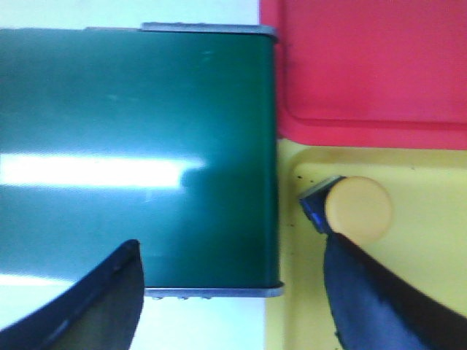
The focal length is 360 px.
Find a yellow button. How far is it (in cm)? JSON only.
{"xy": [357, 207], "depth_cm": 20.6}
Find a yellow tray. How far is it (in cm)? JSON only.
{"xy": [424, 246], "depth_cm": 28.3}
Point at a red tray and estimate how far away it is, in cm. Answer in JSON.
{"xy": [372, 72], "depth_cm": 28.8}
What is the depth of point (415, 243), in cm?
28.3
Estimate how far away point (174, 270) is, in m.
0.21
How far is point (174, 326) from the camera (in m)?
0.28
